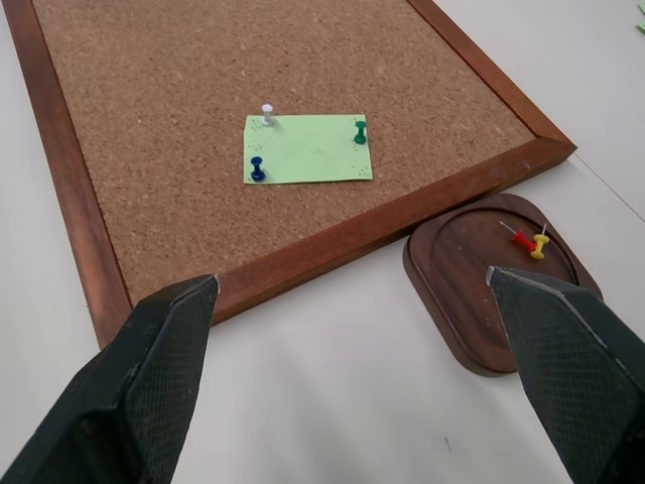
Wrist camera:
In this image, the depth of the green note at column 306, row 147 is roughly 23.6 centimeters.
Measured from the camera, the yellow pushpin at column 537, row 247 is 21.5 centimeters away.
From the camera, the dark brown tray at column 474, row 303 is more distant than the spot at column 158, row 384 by 13.3 centimeters.
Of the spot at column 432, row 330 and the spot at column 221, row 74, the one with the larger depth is the spot at column 221, row 74.
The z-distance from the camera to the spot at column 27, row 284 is 19.6 centimeters.
